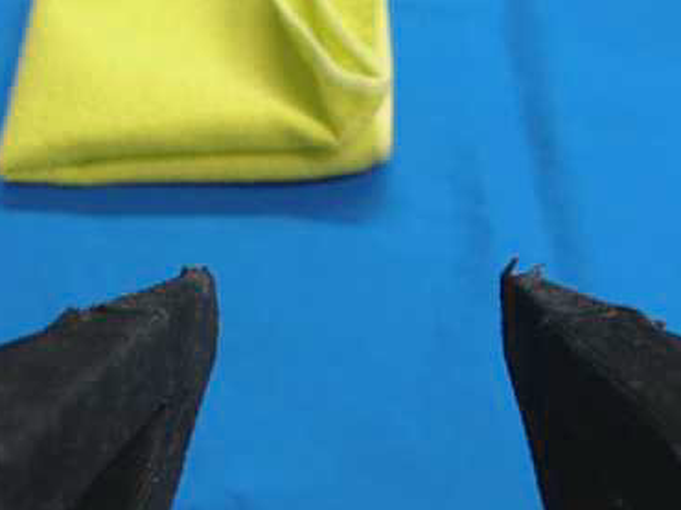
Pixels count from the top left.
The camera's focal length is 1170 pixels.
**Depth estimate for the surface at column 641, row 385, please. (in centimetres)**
Approx. 10.0 centimetres

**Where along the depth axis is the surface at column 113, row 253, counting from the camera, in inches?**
Approx. 15.8 inches

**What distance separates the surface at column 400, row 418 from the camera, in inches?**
Approx. 14.2 inches

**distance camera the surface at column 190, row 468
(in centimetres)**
Approx. 35.3 centimetres

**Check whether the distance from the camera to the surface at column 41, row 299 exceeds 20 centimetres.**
Yes

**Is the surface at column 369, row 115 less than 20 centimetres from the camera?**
No

